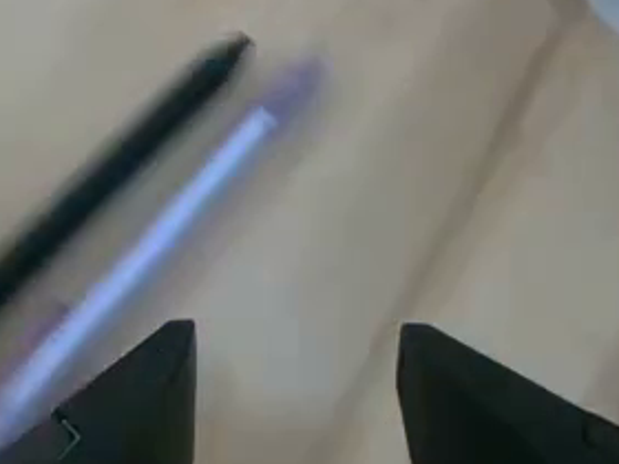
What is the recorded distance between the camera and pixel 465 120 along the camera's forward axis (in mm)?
212

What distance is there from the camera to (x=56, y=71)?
0.179 metres

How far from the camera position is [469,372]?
89 millimetres

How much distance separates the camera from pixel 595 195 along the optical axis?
0.723 ft

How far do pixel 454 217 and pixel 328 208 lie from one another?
1.45 inches

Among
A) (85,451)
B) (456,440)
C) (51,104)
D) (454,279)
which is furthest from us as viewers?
(454,279)

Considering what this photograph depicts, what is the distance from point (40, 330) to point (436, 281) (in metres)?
0.105

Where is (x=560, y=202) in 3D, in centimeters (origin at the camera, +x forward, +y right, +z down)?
(21.6, 7.2, -0.9)

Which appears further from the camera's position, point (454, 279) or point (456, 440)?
point (454, 279)

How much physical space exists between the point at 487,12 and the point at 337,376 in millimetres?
118

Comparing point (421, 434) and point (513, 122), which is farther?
point (513, 122)

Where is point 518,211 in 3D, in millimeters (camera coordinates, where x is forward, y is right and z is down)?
(212, 59, -6)

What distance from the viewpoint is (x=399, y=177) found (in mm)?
203

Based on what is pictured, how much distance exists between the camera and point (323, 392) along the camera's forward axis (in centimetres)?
18.5

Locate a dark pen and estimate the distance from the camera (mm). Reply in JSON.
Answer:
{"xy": [40, 255], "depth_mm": 168}

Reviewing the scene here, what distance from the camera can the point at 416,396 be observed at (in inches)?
3.85

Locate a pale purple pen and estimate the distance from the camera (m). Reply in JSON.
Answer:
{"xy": [151, 244], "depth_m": 0.179}

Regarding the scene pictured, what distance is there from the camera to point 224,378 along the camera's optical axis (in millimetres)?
178

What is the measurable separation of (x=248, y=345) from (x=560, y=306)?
0.091 m
